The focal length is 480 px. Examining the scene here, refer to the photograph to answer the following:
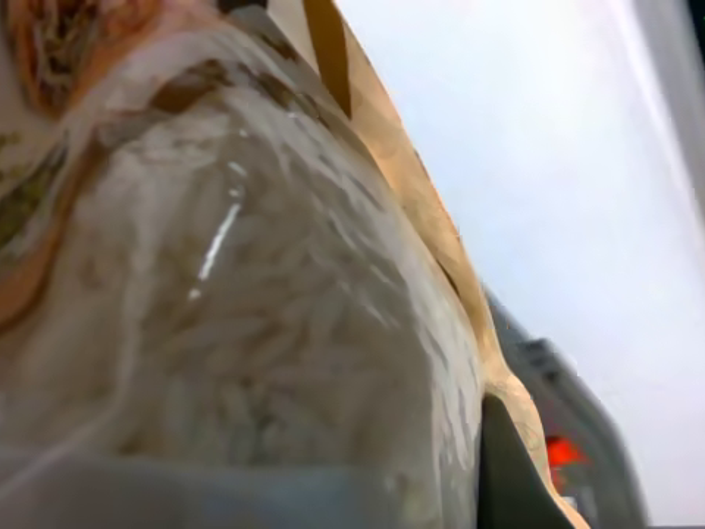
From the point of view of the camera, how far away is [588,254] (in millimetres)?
294

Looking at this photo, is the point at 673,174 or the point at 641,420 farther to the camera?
the point at 641,420

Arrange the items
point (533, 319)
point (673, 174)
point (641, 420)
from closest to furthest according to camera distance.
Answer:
point (673, 174) < point (533, 319) < point (641, 420)

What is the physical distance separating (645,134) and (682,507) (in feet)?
2.113

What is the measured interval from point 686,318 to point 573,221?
136 millimetres

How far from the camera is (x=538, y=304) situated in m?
0.340

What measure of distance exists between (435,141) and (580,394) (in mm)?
156

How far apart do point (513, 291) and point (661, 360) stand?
153 millimetres

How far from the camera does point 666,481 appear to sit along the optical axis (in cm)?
55.9

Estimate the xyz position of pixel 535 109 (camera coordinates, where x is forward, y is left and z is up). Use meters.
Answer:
(0.227, -0.090, 0.076)

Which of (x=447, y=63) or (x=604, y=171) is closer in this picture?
(x=447, y=63)

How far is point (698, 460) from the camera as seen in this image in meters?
0.500

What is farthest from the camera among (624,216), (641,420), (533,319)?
(641,420)

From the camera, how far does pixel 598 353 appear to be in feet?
1.233

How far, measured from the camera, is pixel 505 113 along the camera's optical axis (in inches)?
9.13

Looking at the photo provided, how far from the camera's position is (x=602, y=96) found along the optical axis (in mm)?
215

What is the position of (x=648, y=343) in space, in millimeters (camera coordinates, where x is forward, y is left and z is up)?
(354, -232, -62)

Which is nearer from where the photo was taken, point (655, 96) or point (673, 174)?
point (655, 96)

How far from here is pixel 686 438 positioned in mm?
465

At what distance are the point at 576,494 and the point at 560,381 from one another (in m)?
0.112

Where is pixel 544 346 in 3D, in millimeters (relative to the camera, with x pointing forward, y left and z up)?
(222, -92, -39)

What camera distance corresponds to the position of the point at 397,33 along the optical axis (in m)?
0.213

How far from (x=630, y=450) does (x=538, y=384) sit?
38.9 centimetres
